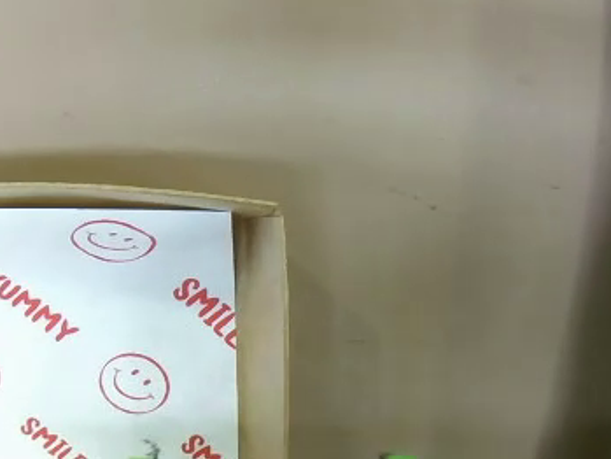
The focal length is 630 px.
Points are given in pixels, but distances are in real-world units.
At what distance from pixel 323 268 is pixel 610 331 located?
76 millimetres

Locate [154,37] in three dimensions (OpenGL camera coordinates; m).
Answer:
(-0.032, 0.042, -0.132)

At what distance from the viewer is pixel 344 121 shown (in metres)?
0.137

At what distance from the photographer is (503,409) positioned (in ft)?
0.507

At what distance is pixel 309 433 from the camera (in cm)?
15.6

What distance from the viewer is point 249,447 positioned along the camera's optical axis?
15.6 cm

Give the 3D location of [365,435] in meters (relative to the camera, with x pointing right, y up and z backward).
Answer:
(0.016, -0.052, -0.156)

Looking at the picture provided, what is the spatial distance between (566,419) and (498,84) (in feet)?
0.290

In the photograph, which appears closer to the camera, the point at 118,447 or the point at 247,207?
the point at 247,207

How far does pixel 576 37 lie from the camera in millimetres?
131

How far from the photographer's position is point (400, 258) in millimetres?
144

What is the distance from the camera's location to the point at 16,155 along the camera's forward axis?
5.43 inches

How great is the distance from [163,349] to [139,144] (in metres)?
0.050

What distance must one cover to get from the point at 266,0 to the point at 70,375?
0.333ft

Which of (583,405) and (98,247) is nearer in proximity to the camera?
(98,247)

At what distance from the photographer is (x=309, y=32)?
5.19 inches

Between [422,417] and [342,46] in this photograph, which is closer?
[342,46]

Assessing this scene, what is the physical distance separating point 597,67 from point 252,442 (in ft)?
0.406

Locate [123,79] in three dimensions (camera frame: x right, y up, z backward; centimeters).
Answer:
(-3.9, 3.4, -13.4)

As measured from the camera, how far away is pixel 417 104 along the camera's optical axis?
136 millimetres

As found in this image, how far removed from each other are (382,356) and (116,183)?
75mm
